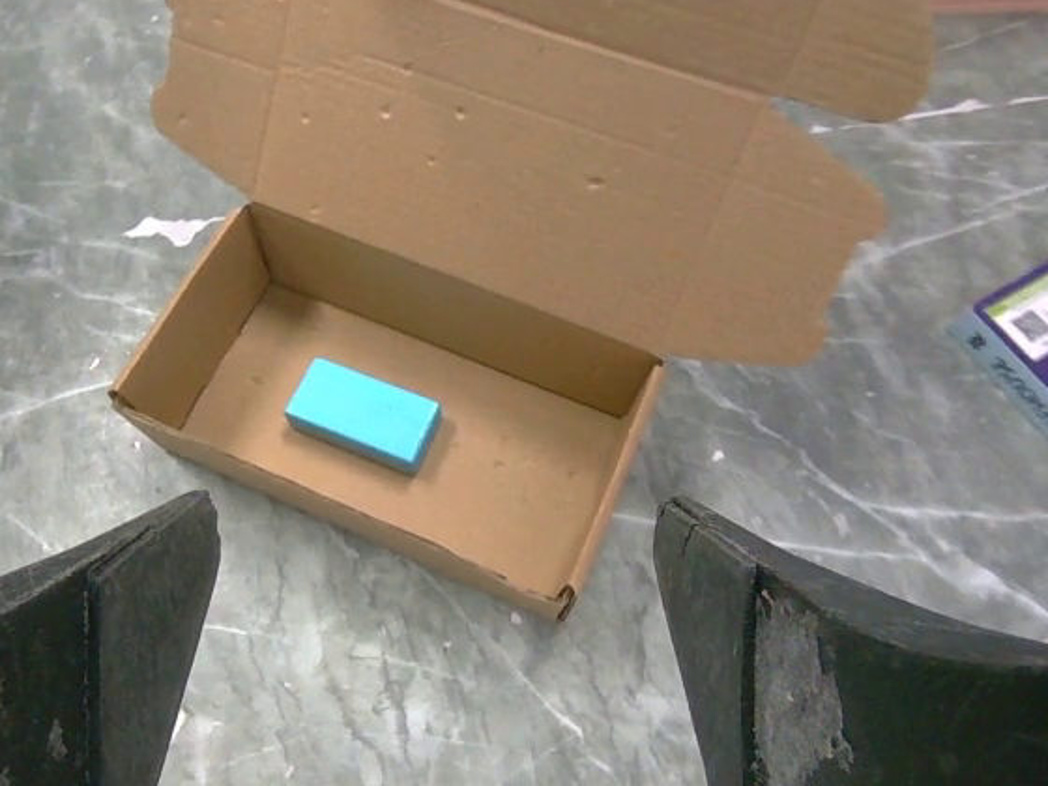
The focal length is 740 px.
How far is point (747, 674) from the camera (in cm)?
10.3
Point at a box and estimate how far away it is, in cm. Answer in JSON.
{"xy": [526, 188], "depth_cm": 26.0}
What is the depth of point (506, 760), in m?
0.260
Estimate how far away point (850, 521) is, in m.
0.294
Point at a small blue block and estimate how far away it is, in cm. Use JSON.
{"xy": [363, 416], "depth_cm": 29.5}
